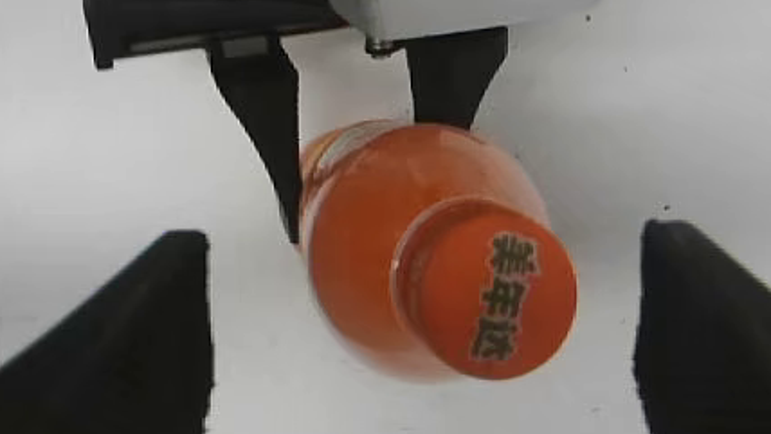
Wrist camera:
How far away from the fingertips is the bottle in inches? Answer in JSON.
Answer:
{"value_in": 1.1}
